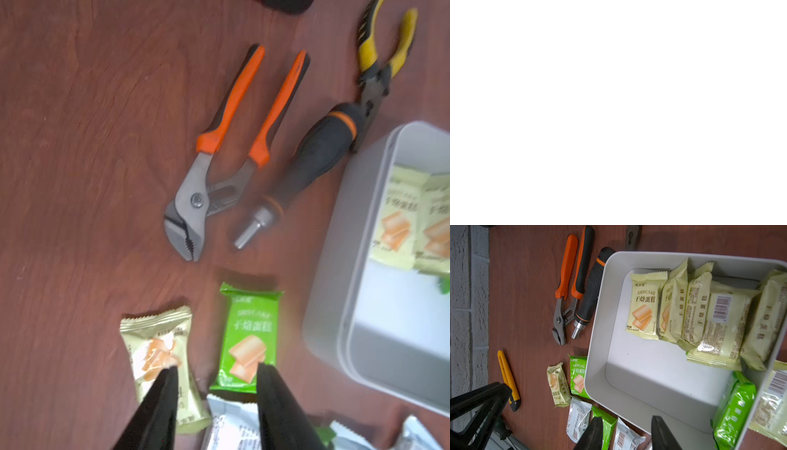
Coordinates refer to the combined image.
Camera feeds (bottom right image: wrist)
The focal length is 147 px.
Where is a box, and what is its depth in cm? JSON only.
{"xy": [599, 340], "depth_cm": 22.3}
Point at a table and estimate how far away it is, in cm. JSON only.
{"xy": [527, 281], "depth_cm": 36.1}
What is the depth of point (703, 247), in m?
0.189
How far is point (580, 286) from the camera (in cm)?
26.5
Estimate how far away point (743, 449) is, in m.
0.180
